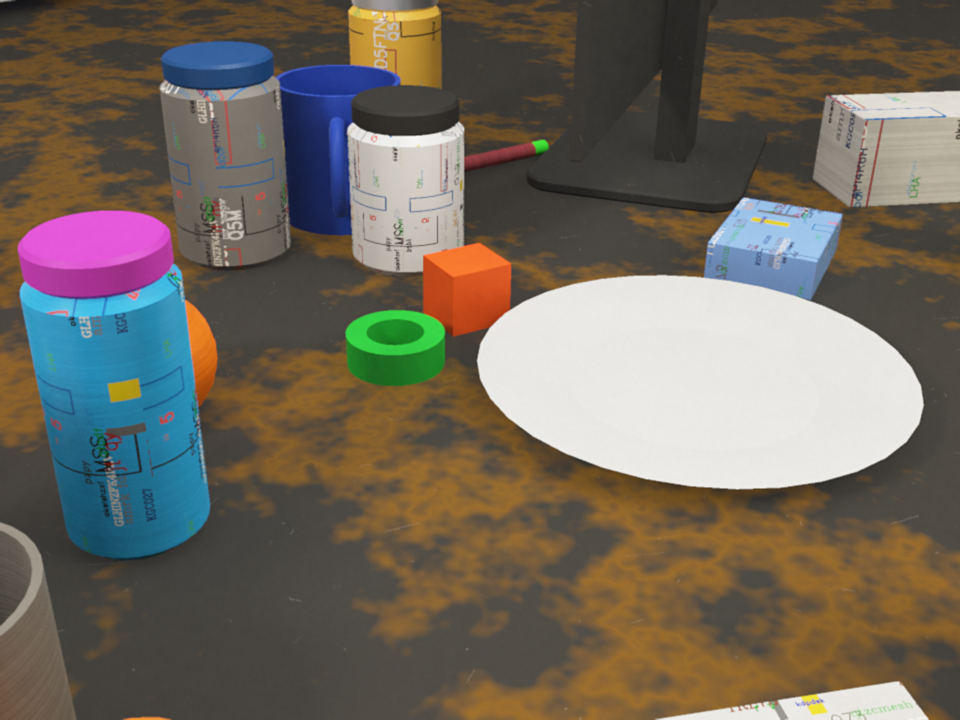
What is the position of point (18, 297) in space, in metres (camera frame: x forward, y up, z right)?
(0.694, 0.039, -0.286)

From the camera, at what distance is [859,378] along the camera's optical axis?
595 mm

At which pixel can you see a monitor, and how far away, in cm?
(629, 148), 94.5 cm

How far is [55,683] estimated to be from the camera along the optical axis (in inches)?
13.18

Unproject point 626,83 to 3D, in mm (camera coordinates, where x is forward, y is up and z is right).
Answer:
(772, 191, 101)

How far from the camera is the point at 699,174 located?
888mm

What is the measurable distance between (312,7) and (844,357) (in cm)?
109.4

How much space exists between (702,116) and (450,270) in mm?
515

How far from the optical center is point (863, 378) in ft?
1.95

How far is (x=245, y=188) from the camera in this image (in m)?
0.70

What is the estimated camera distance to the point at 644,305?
26.46 inches

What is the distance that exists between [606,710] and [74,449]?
22.7 centimetres

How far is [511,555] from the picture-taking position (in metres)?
0.48

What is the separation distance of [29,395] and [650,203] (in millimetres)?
471

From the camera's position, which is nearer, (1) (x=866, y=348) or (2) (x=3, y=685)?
(2) (x=3, y=685)

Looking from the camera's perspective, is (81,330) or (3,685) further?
(81,330)

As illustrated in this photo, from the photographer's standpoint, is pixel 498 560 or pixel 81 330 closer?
pixel 81 330

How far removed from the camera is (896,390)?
0.58 meters
